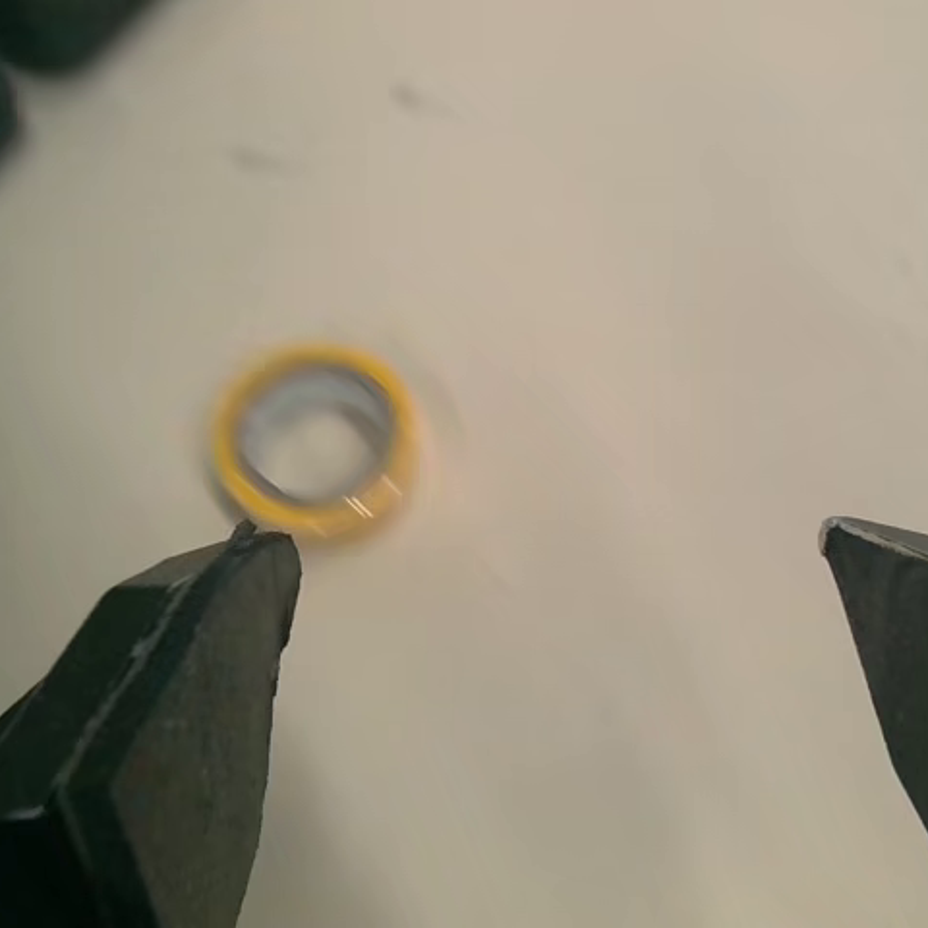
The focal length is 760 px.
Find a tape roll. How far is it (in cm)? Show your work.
Position in the image: (350, 381)
Opposite edges: (213, 442), (416, 442)
Apparent size = 416 − 213 = 203 px
Physical size ≈ 4.7 cm
Depth = focal length × physical size / apparent size = 760 × 4.7 / 203 = 17.6 cm
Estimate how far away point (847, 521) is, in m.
0.10
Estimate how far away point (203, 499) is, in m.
0.18
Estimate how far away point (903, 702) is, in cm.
8.1
